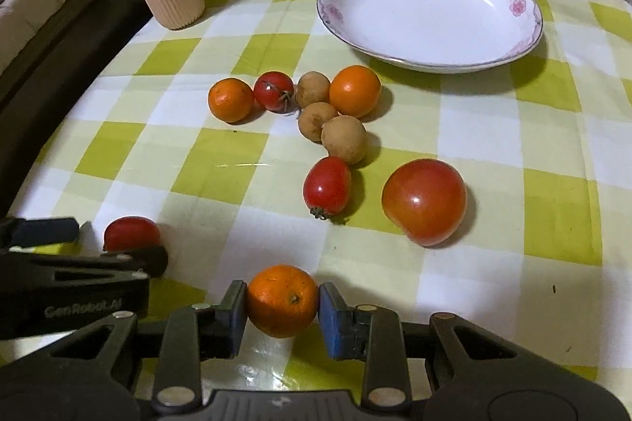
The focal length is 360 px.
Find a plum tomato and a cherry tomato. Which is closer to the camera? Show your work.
Plum tomato: at (327, 186), depth ~ 18.6 cm
Cherry tomato: at (274, 91), depth ~ 23.1 cm
Compare the depths: 18.6 < 23.1
Closer: plum tomato
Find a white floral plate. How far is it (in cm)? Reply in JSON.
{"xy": [430, 13], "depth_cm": 25.0}
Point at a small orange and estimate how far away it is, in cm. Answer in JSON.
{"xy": [283, 306], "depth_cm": 12.5}
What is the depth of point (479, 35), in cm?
22.5
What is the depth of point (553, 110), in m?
0.187
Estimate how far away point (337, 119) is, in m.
0.199
